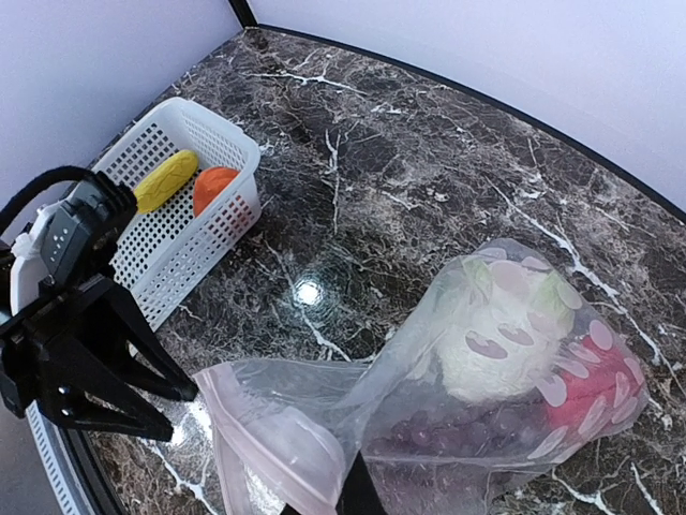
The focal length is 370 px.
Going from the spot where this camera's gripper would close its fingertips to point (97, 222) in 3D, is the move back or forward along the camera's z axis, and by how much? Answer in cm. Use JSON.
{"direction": "forward", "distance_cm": 3.7}

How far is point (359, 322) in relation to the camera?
0.360 meters

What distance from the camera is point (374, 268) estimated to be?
38.2 centimetres

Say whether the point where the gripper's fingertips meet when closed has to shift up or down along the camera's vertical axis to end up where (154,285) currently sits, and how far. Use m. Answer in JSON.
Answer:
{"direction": "up", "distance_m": 0.023}

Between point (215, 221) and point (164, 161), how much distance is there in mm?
227

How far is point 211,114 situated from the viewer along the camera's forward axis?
410mm

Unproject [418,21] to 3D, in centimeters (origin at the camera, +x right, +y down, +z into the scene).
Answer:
(12.5, -34.3, 44.9)

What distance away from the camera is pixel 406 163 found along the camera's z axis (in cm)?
43.1

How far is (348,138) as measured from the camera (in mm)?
473

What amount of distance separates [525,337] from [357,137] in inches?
13.14

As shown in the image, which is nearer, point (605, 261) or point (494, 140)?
point (605, 261)

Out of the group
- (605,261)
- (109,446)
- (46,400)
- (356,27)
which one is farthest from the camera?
(356,27)

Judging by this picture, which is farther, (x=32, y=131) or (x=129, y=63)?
(x=129, y=63)

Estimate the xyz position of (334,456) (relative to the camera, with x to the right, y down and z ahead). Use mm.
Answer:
(0, 46, 77)

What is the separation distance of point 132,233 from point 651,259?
0.690m

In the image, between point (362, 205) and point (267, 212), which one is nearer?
point (362, 205)

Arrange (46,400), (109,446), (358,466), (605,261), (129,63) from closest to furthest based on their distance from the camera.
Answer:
(358,466) < (46,400) < (605,261) < (109,446) < (129,63)

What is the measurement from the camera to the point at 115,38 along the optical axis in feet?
1.926

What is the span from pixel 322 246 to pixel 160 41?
0.654 meters

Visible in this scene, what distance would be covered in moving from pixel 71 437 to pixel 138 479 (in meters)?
0.145

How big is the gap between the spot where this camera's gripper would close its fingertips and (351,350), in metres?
0.260

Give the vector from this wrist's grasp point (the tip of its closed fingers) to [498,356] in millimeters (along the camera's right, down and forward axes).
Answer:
(121, 20, 150)

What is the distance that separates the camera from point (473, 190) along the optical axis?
390 mm

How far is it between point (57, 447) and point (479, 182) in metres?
0.674

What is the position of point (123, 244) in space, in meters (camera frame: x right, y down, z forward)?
(-0.323, -0.022, 0.505)

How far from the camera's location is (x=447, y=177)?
0.408 meters

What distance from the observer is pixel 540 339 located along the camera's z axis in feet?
0.787
